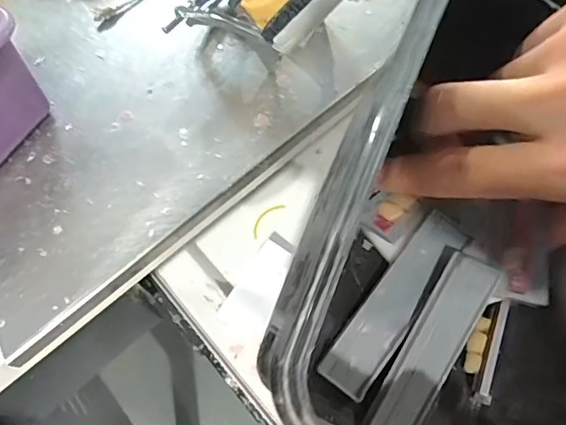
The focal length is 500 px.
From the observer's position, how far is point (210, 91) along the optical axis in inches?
12.06

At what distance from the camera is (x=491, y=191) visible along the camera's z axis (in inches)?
6.93

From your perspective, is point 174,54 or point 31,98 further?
point 174,54

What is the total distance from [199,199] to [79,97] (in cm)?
10.7

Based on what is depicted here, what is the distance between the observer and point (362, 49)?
1.042 feet

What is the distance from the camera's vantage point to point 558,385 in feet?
0.654

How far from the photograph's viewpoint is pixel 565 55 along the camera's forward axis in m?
0.163

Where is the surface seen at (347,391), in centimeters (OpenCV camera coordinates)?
(2.6, 7.2, 20.3)

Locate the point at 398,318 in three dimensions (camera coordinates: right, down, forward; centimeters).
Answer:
(4.8, 4.5, 21.1)

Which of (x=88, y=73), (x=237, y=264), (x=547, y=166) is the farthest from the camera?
(x=237, y=264)

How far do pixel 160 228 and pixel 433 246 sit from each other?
0.475 ft

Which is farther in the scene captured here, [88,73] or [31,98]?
[88,73]

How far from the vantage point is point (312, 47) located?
0.318 m

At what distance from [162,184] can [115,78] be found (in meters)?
0.084

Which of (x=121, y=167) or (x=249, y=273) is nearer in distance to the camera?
(x=121, y=167)

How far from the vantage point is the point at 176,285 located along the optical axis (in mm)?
406

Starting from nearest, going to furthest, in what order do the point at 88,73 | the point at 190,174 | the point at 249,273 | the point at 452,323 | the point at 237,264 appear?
the point at 452,323, the point at 190,174, the point at 88,73, the point at 249,273, the point at 237,264

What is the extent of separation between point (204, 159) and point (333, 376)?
0.474ft

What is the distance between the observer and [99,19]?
1.103 ft

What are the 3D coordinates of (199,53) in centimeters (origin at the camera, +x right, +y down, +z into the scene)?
(-5.3, -10.0, 31.9)

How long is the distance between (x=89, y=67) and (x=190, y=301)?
7.39 inches

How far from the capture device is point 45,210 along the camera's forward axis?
0.923ft

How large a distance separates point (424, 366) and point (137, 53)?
25.2 centimetres
